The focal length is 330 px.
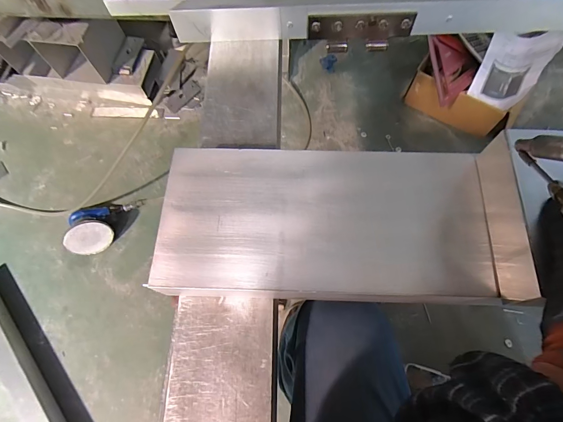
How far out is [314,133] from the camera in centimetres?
106.9

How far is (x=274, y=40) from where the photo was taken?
491 mm

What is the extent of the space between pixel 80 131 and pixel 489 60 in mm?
1304

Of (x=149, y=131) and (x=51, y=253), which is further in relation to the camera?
(x=149, y=131)

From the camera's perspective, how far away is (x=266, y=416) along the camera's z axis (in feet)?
1.01

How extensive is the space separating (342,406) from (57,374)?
803 mm

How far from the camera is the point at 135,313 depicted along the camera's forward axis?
0.87 metres

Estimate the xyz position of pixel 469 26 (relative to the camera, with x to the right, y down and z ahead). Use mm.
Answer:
(270, -263, 470)

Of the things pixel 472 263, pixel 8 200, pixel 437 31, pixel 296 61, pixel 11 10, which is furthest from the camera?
pixel 296 61

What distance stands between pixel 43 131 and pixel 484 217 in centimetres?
128.6

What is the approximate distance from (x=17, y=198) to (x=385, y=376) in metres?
1.13

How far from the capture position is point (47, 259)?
3.072 ft

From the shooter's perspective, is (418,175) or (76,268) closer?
(418,175)

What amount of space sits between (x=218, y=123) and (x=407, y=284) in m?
0.30

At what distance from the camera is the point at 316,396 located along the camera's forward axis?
1.136 ft

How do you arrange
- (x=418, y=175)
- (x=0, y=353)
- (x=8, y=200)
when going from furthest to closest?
(x=8, y=200)
(x=0, y=353)
(x=418, y=175)

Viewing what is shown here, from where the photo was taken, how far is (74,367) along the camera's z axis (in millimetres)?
829

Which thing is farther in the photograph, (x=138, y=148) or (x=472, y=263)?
(x=138, y=148)

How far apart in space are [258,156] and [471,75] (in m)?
0.97

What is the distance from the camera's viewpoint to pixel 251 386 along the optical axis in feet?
1.05

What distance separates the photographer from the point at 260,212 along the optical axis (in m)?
0.33

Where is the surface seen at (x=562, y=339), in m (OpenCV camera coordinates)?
(0.178, 0.082, 0.206)

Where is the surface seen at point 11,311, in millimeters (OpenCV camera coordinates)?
(-686, 256, 878)
